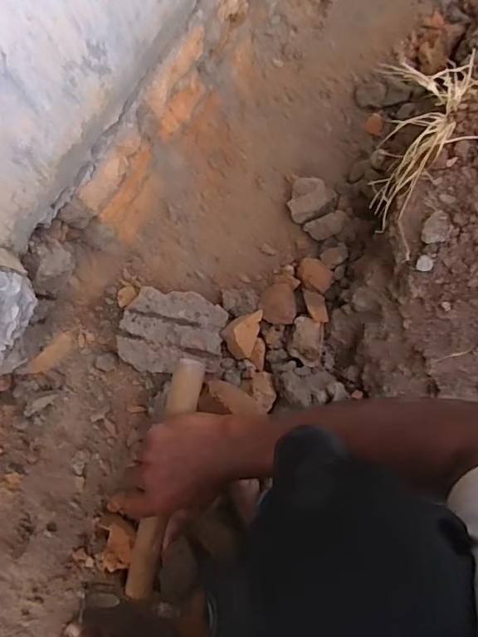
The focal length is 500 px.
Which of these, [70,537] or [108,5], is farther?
[70,537]

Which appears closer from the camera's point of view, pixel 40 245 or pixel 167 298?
pixel 40 245

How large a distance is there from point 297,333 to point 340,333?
59 mm

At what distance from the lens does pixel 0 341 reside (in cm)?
47.6

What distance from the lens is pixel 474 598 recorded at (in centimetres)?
24.4

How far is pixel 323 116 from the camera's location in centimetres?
77.5

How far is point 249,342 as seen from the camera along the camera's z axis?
705 mm

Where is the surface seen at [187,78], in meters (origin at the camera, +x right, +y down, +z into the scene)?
(-0.067, -0.310, 0.645)

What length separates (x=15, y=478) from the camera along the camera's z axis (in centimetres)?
73.0

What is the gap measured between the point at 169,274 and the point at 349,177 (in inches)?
12.33

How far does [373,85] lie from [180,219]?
0.36 metres

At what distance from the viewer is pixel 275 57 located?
777mm

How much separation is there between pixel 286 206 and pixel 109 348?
1.118 ft

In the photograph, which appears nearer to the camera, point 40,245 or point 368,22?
point 40,245

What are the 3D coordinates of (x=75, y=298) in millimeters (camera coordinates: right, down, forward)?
(-228, -28, 699)

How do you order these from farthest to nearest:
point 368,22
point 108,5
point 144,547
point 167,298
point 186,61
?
point 368,22 > point 167,298 > point 186,61 > point 144,547 > point 108,5

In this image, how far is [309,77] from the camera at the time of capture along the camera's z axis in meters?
0.78

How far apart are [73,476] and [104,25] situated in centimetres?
58.2

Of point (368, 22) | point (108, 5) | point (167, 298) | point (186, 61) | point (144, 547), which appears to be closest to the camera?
point (108, 5)

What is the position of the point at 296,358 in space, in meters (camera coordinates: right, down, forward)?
(0.080, 0.056, 0.698)

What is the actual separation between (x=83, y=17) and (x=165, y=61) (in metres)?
0.18

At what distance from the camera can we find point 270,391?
2.249ft

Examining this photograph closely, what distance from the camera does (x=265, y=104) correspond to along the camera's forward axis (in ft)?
2.54
